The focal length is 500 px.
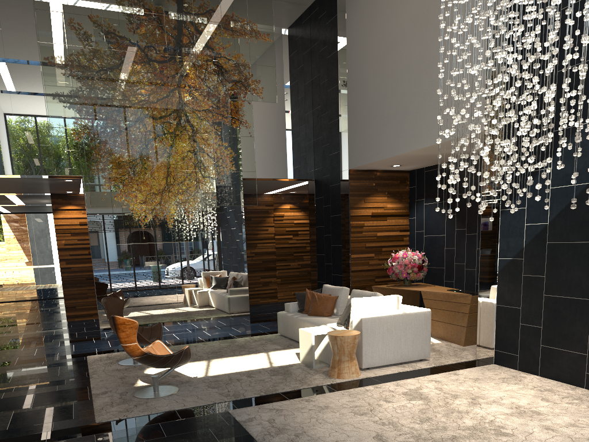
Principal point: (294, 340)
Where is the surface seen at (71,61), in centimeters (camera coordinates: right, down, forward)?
(-324, -404, 719)

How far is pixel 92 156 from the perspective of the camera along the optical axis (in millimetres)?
7506

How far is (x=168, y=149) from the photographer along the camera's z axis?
7.92 m

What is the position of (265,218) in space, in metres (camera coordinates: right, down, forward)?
(-0.75, -3.11, 12.74)

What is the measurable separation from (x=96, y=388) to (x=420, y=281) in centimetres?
610

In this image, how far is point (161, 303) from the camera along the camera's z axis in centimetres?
918

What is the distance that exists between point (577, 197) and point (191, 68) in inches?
238

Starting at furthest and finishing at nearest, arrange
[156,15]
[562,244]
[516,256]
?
[156,15] → [516,256] → [562,244]

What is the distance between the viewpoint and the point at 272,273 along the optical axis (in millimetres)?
13063

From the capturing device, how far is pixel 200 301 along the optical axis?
9.47 m

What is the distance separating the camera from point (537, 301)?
18.0 ft

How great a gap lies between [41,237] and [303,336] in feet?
43.7

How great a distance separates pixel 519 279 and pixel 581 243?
2.72 feet

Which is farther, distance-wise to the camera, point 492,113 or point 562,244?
point 562,244

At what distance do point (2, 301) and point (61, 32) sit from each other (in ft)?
37.1

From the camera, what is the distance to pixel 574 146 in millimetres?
4877

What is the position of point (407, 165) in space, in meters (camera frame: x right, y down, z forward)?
(1.95, -3.02, 8.57)

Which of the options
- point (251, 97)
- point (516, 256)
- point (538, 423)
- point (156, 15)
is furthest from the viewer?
point (251, 97)

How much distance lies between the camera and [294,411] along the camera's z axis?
4741 millimetres

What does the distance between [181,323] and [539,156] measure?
6491mm

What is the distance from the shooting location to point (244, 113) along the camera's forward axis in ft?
27.3

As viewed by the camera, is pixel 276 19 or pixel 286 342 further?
pixel 276 19

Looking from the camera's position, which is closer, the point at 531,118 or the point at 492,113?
the point at 492,113
